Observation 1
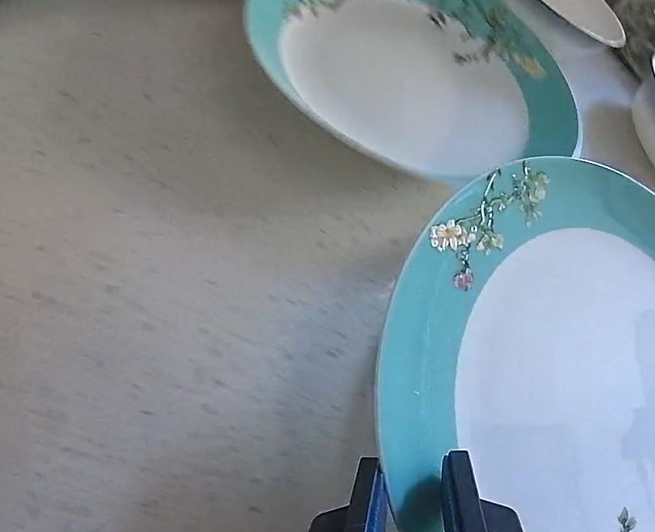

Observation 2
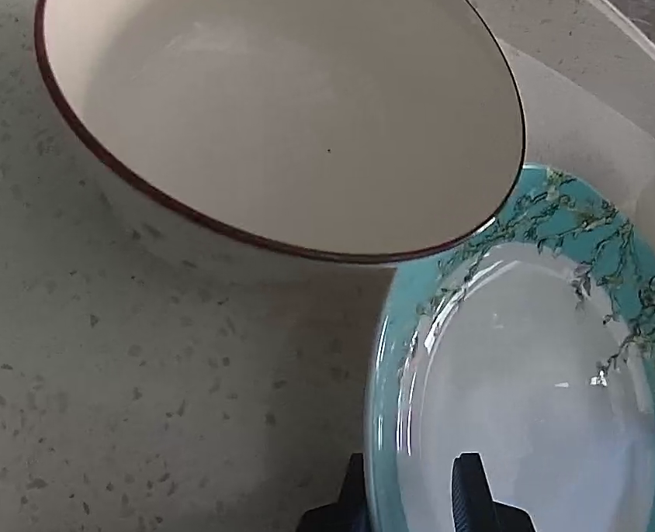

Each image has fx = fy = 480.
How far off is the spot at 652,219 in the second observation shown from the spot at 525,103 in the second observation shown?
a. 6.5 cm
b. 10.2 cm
b
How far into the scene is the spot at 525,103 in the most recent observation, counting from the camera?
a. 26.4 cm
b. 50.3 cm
a
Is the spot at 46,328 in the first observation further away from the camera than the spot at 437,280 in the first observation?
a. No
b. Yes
b
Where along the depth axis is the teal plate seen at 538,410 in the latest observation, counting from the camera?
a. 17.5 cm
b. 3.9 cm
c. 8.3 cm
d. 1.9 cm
a
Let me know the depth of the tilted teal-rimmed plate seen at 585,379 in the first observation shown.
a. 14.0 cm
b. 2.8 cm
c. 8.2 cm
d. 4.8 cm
a
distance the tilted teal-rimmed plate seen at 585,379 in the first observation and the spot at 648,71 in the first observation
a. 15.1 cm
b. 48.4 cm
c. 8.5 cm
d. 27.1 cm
b
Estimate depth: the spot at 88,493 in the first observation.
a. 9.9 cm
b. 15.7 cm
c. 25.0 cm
b
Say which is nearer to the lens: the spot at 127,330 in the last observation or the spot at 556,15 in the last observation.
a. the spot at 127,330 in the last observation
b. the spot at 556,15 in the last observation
a
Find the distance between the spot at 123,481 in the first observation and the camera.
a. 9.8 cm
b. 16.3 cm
b
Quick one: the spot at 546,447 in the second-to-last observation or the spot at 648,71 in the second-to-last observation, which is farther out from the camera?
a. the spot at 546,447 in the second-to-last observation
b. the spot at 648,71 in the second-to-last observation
b
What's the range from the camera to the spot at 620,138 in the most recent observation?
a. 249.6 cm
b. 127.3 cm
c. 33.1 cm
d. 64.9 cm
c
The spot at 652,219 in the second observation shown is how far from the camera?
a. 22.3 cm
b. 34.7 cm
a
